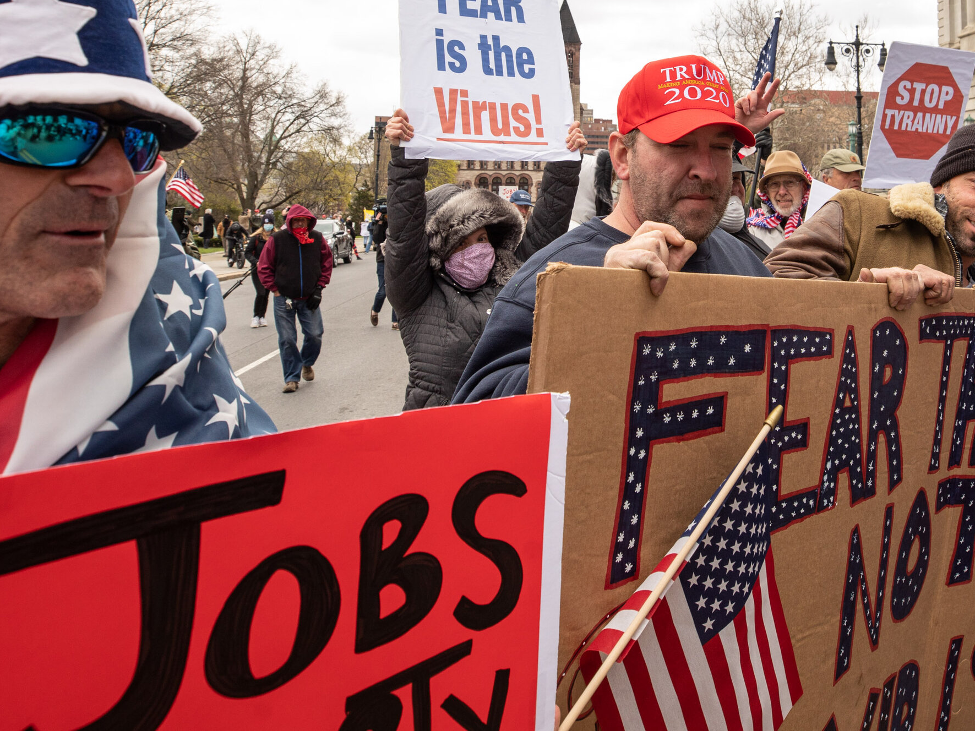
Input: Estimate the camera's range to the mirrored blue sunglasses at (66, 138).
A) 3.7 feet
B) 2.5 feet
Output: B
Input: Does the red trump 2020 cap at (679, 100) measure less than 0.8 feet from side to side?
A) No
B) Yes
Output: B
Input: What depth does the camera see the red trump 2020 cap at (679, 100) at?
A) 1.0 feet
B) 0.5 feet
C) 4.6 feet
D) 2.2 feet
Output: C
